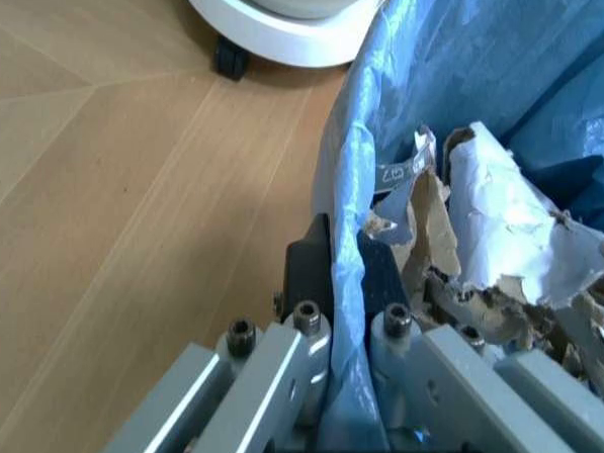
1. Depth reading at pixel column 115, row 362? Measure in centimetres.
36.5 centimeters
2. Depth reading at pixel column 216, row 86? Measure in centimetres.
53.7 centimeters
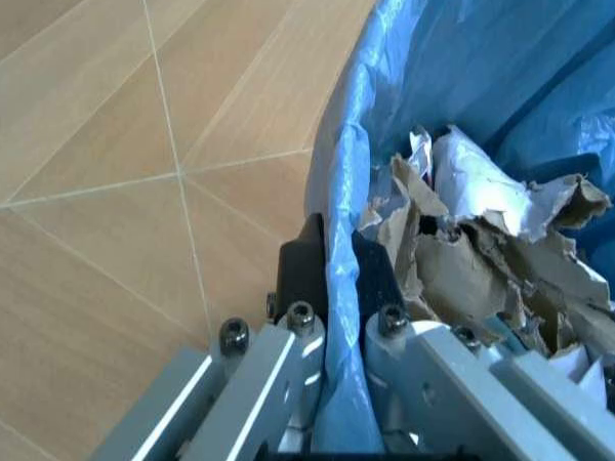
3. Depth reading at pixel column 423, row 25? Measure in centimetres.
16.7 centimeters
4. Depth reading at pixel column 86, row 422? Measure in centimetres.
33.5 centimeters
